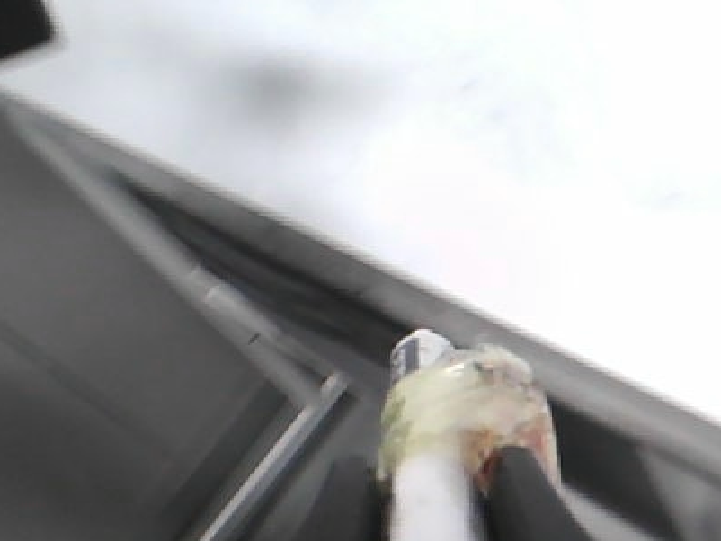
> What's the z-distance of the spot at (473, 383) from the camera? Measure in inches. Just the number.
4.8
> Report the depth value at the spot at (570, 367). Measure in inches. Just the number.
12.9
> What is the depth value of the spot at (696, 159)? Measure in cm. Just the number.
26.8
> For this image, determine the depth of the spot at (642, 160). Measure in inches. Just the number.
11.2
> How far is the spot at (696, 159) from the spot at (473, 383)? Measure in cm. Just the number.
17.8
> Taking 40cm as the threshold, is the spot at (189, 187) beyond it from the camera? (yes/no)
Yes.
